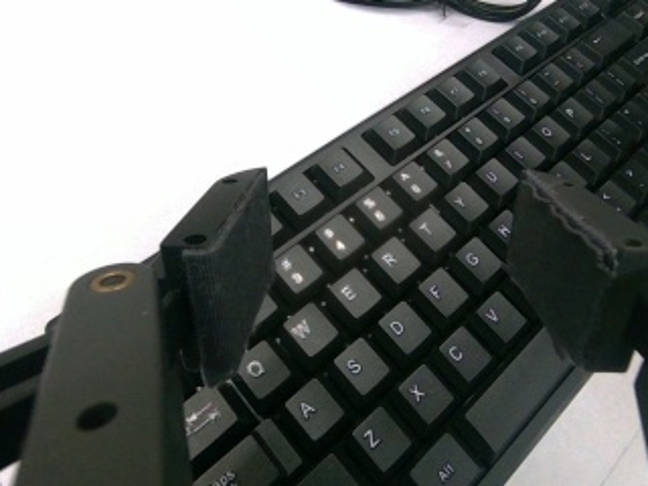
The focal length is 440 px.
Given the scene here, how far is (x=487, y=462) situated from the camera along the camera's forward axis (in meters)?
0.128

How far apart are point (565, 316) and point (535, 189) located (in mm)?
30

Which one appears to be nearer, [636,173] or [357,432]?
[357,432]

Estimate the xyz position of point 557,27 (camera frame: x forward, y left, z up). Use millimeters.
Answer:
(210, -118, 109)

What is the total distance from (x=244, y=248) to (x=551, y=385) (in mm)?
110

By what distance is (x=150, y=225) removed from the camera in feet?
0.577

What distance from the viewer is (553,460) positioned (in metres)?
0.142

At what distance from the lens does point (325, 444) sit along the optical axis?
0.419 ft

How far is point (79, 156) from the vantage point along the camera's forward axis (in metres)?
0.189

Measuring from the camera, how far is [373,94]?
0.214 meters

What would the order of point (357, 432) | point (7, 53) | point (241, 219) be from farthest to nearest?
point (7, 53) → point (357, 432) → point (241, 219)

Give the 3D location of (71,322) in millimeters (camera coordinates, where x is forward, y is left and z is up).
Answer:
(70, 38, -12)

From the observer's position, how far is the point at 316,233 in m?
0.153

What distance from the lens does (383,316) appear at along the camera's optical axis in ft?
0.477

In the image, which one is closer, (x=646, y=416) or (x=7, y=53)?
(x=646, y=416)

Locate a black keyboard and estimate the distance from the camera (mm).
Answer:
(499, 152), 180 mm

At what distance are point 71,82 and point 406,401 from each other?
0.649 feet

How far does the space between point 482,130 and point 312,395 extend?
4.90 inches
